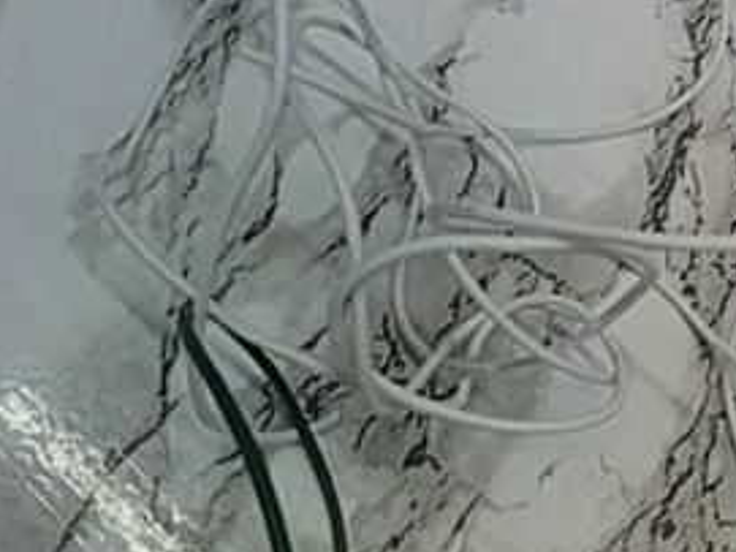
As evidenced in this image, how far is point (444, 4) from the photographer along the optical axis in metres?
0.183

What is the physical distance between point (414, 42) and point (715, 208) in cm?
6.8

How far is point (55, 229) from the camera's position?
0.152m

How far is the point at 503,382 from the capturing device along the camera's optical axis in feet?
0.499

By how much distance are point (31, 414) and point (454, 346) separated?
0.070 metres

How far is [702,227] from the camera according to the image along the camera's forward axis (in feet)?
0.558

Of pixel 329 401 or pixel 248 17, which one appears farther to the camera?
pixel 248 17

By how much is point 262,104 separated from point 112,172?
0.100 ft

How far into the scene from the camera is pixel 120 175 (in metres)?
0.158

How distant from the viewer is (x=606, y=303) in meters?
0.161

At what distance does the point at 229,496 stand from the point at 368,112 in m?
0.075

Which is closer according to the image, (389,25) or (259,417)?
(259,417)

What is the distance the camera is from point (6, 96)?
161 millimetres

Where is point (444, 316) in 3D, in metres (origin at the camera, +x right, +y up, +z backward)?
(0.013, -0.007, -0.156)

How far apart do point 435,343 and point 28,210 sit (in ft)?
0.244

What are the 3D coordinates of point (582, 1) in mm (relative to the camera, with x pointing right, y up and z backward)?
(47, 59, -189)

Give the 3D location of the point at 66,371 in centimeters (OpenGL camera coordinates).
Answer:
(-4.9, -1.6, -14.3)

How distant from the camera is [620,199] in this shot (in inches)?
6.69

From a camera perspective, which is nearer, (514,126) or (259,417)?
(259,417)

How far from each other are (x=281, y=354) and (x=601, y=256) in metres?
0.061

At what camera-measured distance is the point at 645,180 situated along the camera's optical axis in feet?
0.565
